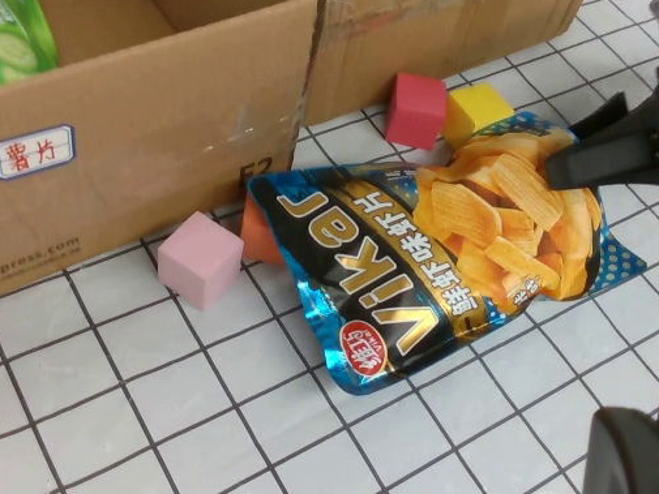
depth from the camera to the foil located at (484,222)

about 18.6 inches

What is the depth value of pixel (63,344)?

about 17.5 inches

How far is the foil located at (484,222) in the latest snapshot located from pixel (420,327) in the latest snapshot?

about 3.3 inches

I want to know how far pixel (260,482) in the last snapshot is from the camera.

about 16.3 inches

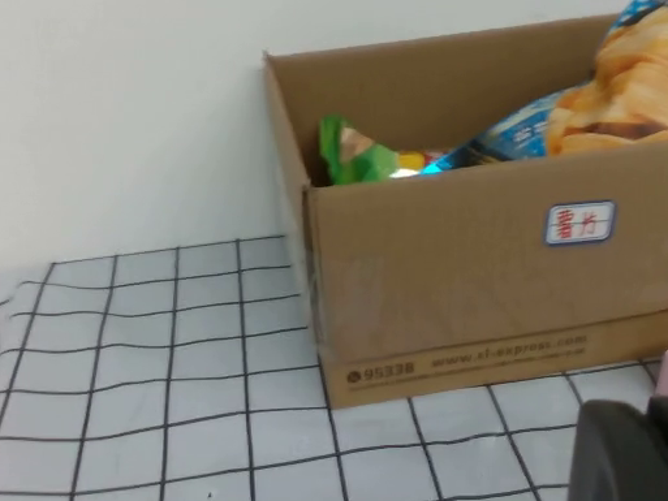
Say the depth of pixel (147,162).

about 23.9 inches

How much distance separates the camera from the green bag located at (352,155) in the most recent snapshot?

about 21.5 inches

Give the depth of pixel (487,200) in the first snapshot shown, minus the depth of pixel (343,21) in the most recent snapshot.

-3.7 inches

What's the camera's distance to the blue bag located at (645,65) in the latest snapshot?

about 18.3 inches

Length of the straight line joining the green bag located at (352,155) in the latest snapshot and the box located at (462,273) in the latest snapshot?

about 6.1 inches

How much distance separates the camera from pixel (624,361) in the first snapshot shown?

about 19.2 inches

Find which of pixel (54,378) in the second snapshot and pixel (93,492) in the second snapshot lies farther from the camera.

pixel (54,378) in the second snapshot

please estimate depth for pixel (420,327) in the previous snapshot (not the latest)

about 17.1 inches

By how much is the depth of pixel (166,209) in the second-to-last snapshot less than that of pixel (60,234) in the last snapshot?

5.7 inches

